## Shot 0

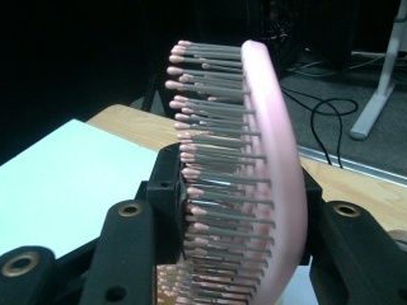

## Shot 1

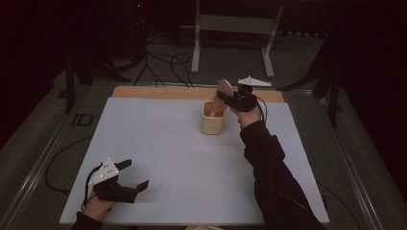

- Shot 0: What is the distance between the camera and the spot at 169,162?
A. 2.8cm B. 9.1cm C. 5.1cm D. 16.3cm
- B. 9.1cm
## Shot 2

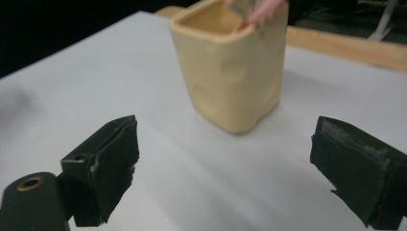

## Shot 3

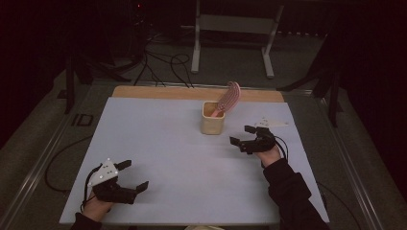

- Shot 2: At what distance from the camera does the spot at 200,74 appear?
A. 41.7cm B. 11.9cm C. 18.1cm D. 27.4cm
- C. 18.1cm
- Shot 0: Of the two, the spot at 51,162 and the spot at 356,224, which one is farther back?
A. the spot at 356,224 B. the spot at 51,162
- B. the spot at 51,162
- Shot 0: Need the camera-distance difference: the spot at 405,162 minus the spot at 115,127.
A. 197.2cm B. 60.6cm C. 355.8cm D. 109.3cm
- B. 60.6cm
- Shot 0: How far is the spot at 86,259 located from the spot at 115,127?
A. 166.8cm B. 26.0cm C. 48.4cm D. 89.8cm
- C. 48.4cm
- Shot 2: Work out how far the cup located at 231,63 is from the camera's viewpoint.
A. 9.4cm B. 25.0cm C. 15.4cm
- C. 15.4cm
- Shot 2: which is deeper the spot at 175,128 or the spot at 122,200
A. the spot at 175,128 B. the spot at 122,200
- A. the spot at 175,128
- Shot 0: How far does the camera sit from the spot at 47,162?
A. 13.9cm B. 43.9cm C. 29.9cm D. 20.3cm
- B. 43.9cm
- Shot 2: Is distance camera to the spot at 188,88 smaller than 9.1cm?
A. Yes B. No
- B. No
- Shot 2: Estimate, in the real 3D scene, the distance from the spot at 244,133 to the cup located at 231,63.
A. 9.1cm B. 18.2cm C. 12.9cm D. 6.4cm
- A. 9.1cm
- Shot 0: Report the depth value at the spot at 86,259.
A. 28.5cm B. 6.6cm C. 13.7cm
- B. 6.6cm
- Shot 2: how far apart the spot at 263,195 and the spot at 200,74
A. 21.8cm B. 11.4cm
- B. 11.4cm
